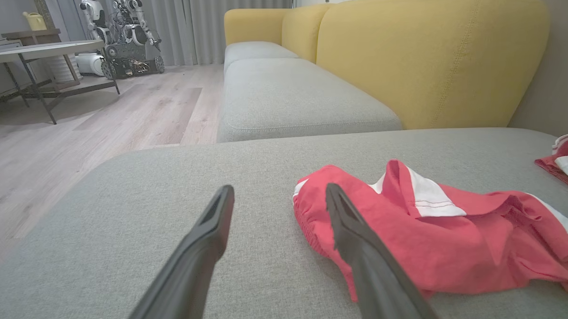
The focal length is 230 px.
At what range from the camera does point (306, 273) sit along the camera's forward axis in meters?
0.22

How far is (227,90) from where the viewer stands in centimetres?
95.7

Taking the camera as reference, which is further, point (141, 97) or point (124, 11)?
point (124, 11)

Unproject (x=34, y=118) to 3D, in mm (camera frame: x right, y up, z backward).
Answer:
(-1842, 311, -1601)

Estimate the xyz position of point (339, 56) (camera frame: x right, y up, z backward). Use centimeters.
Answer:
(28.8, 53.3, -122.7)

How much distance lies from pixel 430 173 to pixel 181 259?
38.8cm

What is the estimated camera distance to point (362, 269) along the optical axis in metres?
0.07

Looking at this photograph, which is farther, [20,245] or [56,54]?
[56,54]

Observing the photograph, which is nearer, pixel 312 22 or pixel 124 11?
pixel 312 22

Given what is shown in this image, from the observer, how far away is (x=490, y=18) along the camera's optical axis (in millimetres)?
550

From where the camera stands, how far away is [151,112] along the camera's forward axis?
169.9 centimetres

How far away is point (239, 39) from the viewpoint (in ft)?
8.79

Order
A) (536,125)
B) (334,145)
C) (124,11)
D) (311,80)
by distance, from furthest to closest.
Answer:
1. (124,11)
2. (311,80)
3. (536,125)
4. (334,145)

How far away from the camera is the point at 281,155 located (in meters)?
0.41

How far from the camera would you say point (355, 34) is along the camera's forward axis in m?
1.05

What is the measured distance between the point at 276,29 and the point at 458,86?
2409mm

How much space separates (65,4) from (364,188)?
4237mm

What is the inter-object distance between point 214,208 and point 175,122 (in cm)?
163.6

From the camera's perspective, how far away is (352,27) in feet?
3.57

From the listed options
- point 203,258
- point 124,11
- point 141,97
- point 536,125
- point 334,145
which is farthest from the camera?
point 124,11

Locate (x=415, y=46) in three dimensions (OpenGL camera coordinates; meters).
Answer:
(0.393, 0.339, -0.705)

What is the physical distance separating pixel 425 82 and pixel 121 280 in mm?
808

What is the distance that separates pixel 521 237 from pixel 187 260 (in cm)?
31.6
